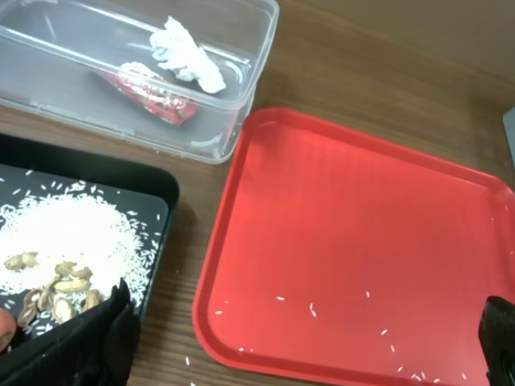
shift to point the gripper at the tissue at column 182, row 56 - 14.9 cm to the left, 2.7 cm up
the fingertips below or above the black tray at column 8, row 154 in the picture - below
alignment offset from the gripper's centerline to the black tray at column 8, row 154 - 27.2 cm to the left, 4.2 cm down
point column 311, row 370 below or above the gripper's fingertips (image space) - below
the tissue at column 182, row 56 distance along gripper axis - 37.2 cm
